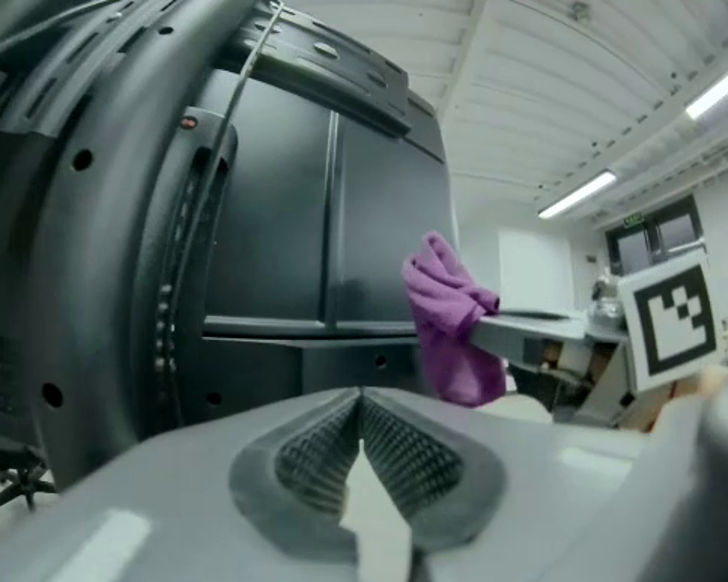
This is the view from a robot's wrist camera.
How far from the camera would you say the cloth is? It may not be in the frame, in which case answer "null".
approx. 18.5 cm

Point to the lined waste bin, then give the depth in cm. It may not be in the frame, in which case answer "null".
null

I'm wondering how far the spot at <491, 351> is from the spot at <303, 205>.
approx. 22.5 cm

